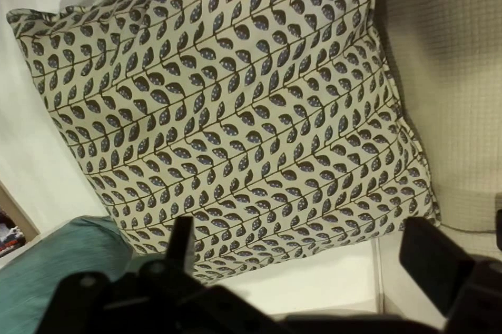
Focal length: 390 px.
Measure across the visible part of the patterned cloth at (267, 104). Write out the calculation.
Actual size ≈ 40.0 cm
Endpoints: (74, 155), (388, 73)
Size in the image = sqrt((388 - 74)^2 + (155 - 73)^2) = 325 px
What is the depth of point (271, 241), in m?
0.515
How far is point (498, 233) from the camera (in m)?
0.441
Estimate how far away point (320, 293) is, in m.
0.734
